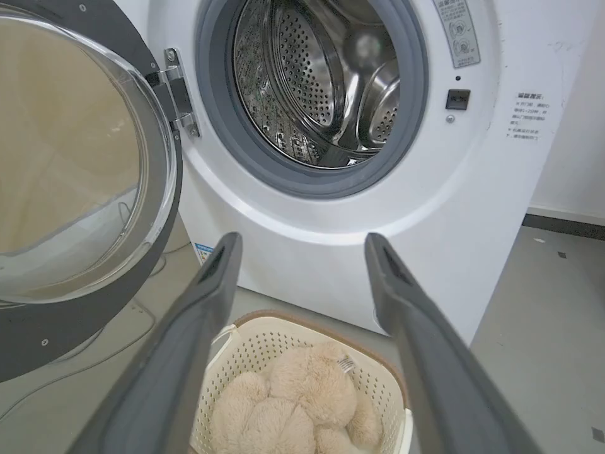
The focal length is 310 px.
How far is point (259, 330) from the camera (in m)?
0.545
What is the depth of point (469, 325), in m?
0.501
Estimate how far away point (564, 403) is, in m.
0.507
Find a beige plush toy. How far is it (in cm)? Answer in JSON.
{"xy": [288, 408], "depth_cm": 43.5}
